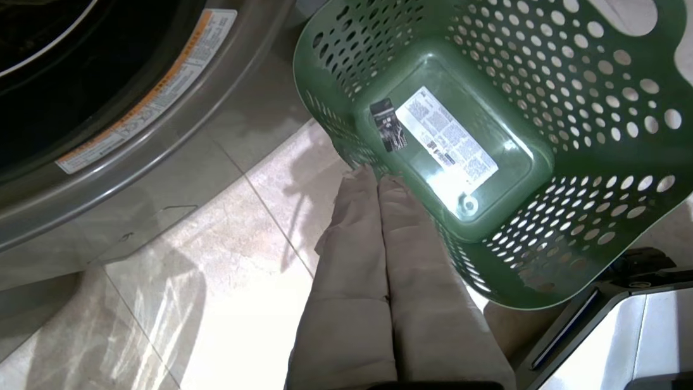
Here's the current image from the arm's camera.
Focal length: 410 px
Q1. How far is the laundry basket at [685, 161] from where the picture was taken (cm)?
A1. Approx. 39.4 cm.

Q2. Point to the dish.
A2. Can't see any dish.

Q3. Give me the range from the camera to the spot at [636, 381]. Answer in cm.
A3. Approx. 44.1 cm.

